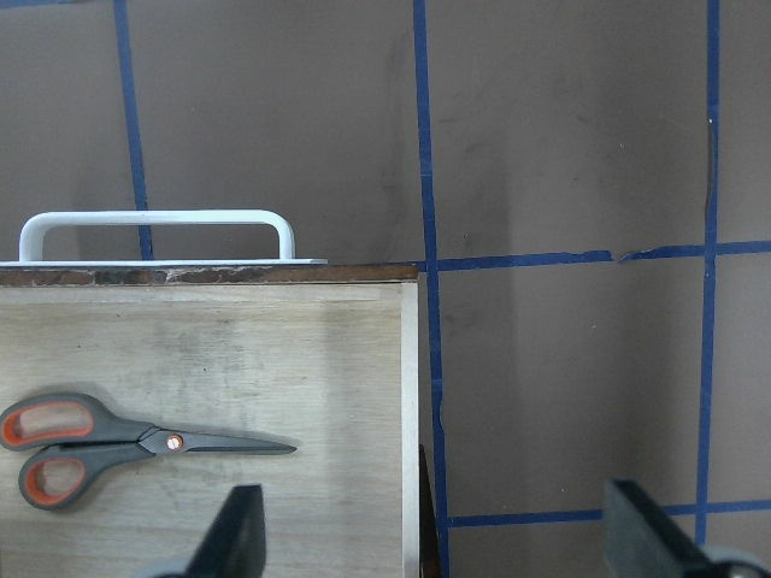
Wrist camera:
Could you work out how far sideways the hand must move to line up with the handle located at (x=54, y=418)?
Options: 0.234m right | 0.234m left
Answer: 0.234m left
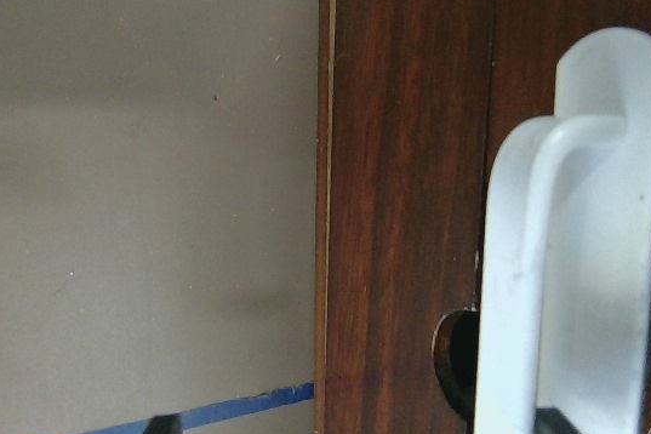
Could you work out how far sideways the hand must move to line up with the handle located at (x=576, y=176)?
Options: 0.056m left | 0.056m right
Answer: 0.056m right
